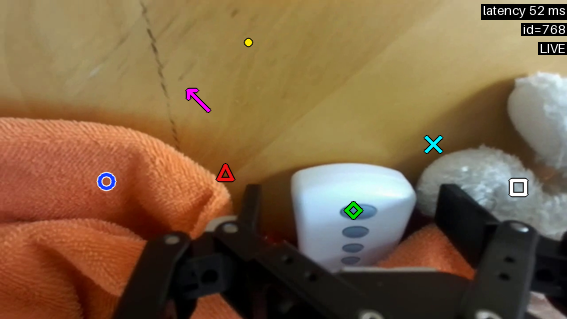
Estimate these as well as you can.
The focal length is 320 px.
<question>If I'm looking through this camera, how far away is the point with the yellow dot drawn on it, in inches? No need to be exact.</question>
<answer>5 inches</answer>
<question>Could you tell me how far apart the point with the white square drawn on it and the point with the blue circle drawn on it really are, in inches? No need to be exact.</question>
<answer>7 inches</answer>
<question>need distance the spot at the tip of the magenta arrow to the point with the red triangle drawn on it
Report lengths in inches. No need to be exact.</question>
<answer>2 inches</answer>
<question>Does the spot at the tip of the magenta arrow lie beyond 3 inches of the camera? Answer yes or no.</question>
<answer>yes</answer>
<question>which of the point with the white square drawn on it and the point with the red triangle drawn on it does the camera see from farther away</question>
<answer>the point with the red triangle drawn on it</answer>
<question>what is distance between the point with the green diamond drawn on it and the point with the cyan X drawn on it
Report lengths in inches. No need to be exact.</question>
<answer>2 inches</answer>
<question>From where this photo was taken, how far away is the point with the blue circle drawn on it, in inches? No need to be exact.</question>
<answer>6 inches</answer>
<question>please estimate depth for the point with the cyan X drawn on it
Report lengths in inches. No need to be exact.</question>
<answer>7 inches</answer>
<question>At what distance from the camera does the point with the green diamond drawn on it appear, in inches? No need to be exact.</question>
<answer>6 inches</answer>
